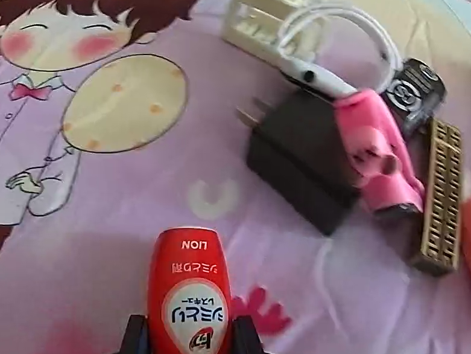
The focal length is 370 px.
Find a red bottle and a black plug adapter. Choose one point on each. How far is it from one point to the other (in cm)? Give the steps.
Red bottle: pixel (189, 297), depth ≈ 11.0 cm
Black plug adapter: pixel (297, 150), depth ≈ 13.4 cm
Offset across the image ≈ 6.5 cm
Depth offset = 13.4 − 11.0 = 2.4 cm
Total distance = √(offset across the image² + depth offset²) = √(6.5² + 2.4²) = 6.9 cm
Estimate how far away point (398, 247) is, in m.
0.142
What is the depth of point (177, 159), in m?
0.162
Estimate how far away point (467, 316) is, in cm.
12.8
